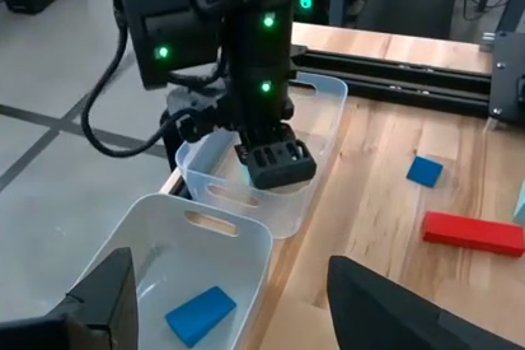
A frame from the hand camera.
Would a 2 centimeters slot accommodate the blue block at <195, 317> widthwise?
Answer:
No.
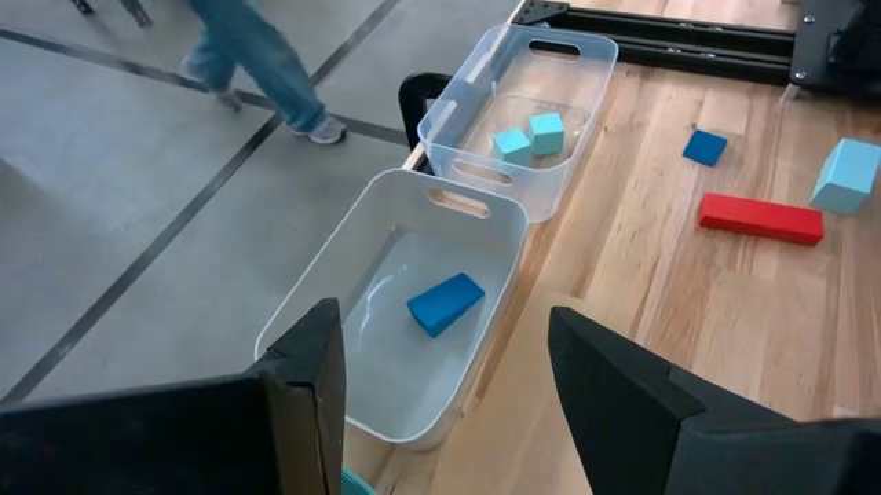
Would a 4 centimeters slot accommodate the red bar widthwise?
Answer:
Yes.
